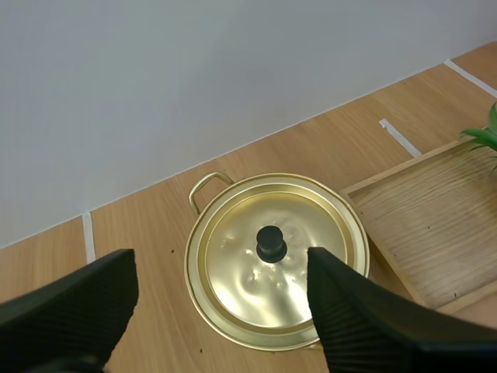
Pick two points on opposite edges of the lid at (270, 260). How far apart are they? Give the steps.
True size ≈ 16.9 cm
Opposite edges: (216, 331), (328, 187)
Size in the image = √((328 - 216)² + (331 - 187)²) = 182 px
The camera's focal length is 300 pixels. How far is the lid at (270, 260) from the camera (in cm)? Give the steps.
Distance = focal length · true size / size in the image = 300 · 16.9 / 182 = 27.9 cm
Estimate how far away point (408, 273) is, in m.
0.313
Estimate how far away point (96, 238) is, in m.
0.415
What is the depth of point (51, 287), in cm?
7.9
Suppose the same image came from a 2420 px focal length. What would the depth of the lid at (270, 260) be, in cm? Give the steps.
Distance = focal length · true size / size in the image = 2420 · 16.9 / 182 = 224.7 cm
